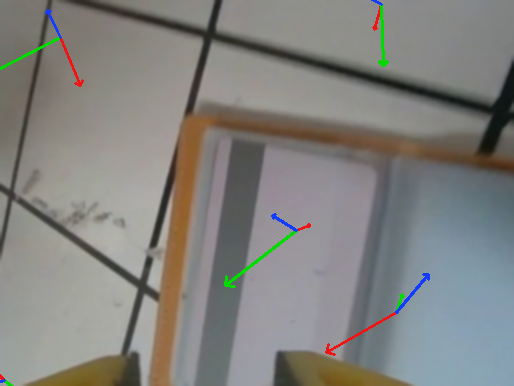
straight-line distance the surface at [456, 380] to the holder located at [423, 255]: 3 centimetres
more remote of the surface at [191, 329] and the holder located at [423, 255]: The surface at [191, 329]
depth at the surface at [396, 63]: 16 centimetres
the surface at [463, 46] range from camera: 15 centimetres
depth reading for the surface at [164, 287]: 21 centimetres
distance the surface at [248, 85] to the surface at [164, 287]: 8 centimetres
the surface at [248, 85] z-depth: 19 centimetres
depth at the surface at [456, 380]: 14 centimetres
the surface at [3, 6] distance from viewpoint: 27 centimetres
